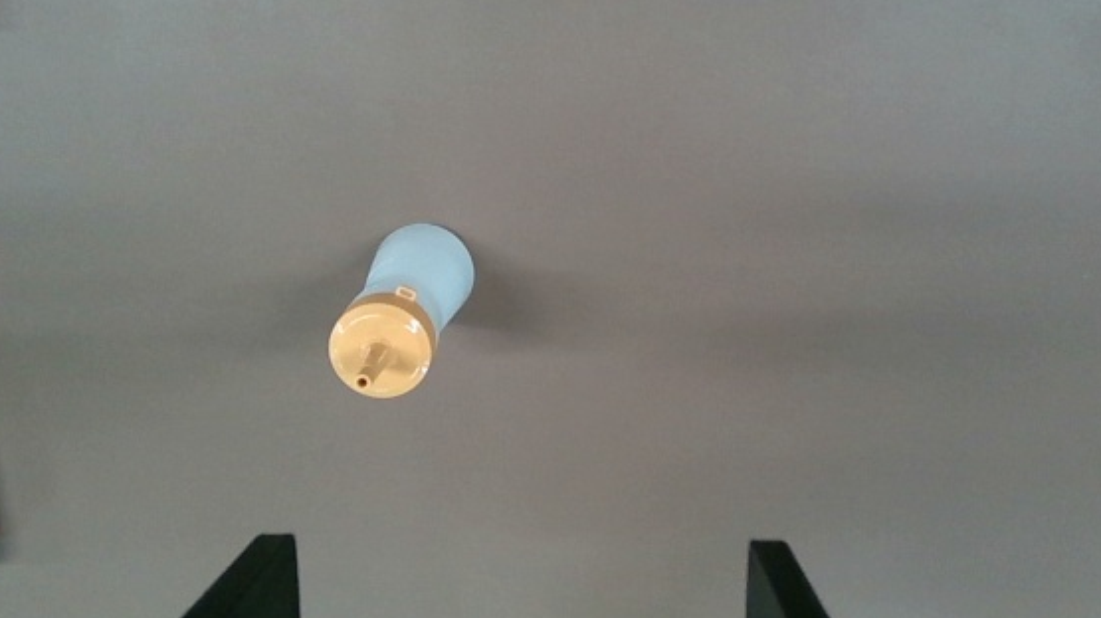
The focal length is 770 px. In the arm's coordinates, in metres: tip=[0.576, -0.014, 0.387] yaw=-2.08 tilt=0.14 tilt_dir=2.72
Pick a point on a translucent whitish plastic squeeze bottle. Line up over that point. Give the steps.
Translucent whitish plastic squeeze bottle: pixel (383, 343)
Where the gripper would land: (550, 220)
Offset right in the image ≈ -0.084 m
Offset up in the image ≈ -0.033 m
Image right, in the arm's axes = (cos(yaw), sin(yaw)) = (cos(-2.08), sin(-2.08)) = (-0.487, -0.873)
Image up, in the arm's axes = (-sin(yaw), cos(yaw)) = (0.873, -0.487)
Move = offset right × image right + offset up × image up = -0.084 × (-0.487, -0.873) + (-0.033) × (0.873, -0.487) = (0.012, 0.089) m
Target = tip + move = (0.576, -0.014) + (0.012, 0.089) = (0.588, 0.075) m
Length of the move = √(0.012² + 0.089²) = 0.090 m
Lined up to begin with (within 0.02 m)? 0.090 ≥ 0.02, so no
